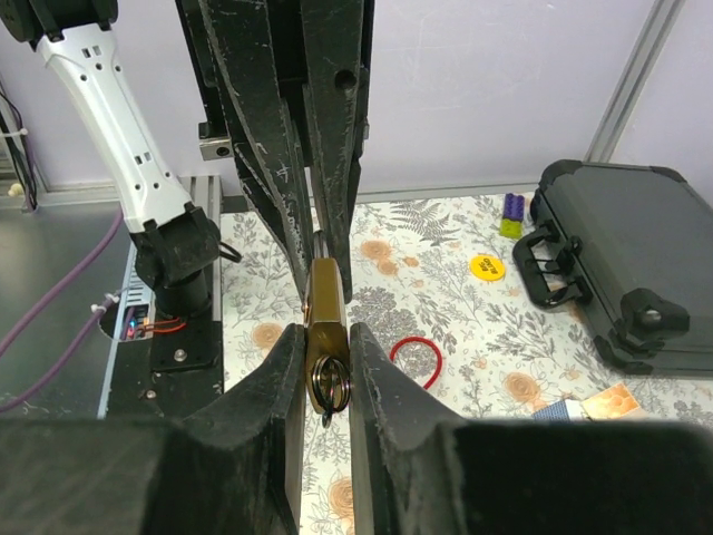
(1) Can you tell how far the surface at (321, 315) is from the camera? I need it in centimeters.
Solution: 13
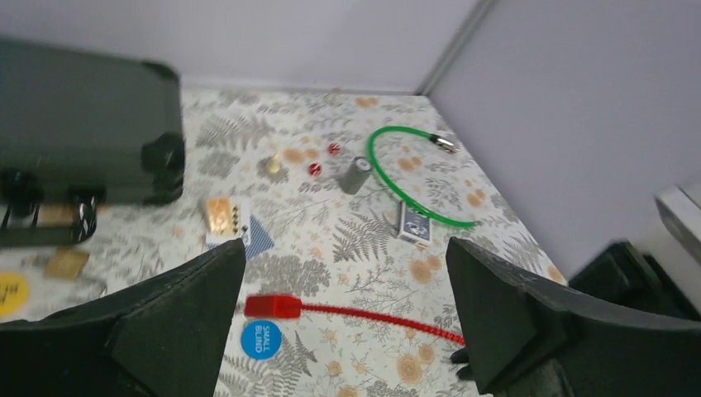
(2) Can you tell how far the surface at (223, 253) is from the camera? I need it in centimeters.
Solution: 12
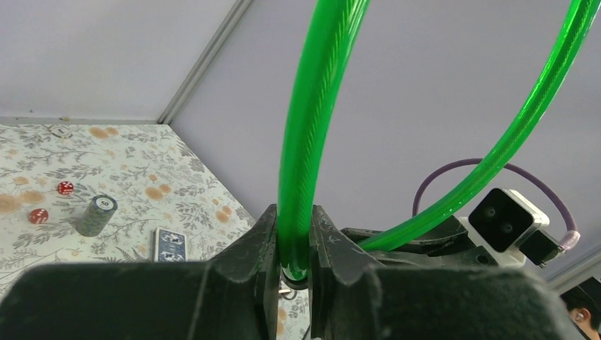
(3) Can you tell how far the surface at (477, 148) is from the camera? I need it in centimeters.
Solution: 70
